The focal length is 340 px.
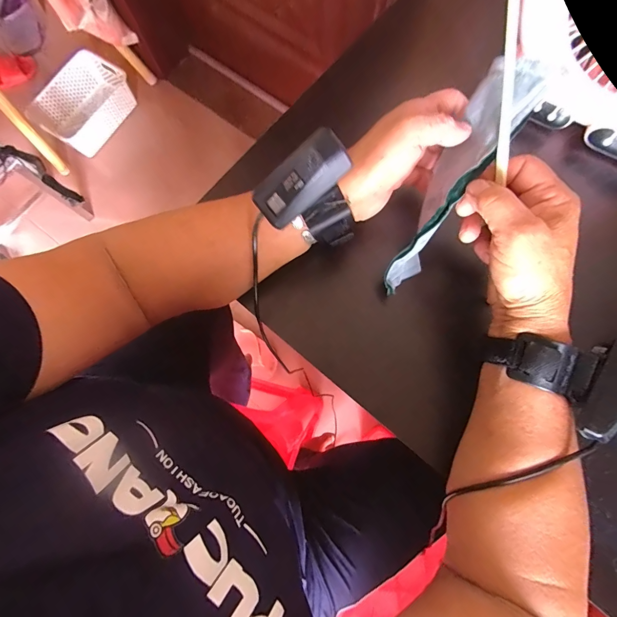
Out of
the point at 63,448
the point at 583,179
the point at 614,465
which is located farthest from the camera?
the point at 583,179

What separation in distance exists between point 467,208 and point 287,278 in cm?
19.2

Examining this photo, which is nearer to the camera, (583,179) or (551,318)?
(551,318)

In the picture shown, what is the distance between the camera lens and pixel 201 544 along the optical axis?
0.642 ft

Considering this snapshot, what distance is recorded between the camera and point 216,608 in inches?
7.13

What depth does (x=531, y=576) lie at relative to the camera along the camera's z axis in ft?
0.710

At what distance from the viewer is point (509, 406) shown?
0.796ft

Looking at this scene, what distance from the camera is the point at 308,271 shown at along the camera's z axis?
0.379 m

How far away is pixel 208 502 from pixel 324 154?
0.233m

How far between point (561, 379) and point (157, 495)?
10.85 inches

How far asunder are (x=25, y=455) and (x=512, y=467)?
293mm

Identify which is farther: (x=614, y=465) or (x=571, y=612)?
(x=614, y=465)

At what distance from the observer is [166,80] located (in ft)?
4.236

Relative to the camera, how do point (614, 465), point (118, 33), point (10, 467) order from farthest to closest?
point (118, 33) → point (614, 465) → point (10, 467)

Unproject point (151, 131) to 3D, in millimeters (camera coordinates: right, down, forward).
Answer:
(-636, -717, 1365)

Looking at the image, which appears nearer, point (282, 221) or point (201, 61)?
point (282, 221)

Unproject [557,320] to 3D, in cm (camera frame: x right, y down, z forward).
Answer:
(17.1, 0.8, 23.2)

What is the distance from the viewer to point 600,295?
415mm

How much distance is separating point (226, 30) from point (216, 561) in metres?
1.446

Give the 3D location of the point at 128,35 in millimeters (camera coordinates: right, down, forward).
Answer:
(-591, -896, 1111)

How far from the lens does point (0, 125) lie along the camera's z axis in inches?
55.60

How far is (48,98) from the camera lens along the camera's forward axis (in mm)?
1181

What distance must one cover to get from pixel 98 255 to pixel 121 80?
132.6 centimetres
